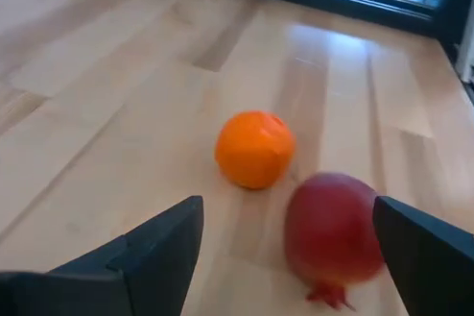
### The orange width in cm?
4.0 centimeters

### Figure out whether the pomegranate or the orange is nearer the camera.
the pomegranate

### how far is the orange at (255, 150) from the pomegranate at (334, 227) in real life
Report lengths in cm.
5.8 centimeters

